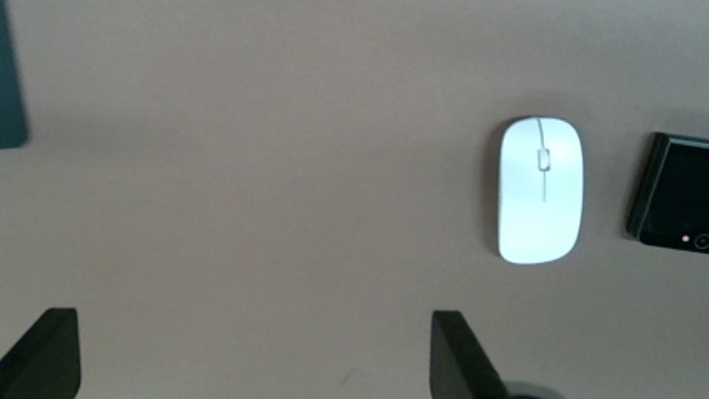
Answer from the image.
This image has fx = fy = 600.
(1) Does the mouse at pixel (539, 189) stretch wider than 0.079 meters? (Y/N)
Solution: N
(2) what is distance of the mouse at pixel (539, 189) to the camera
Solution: ~16.3 inches
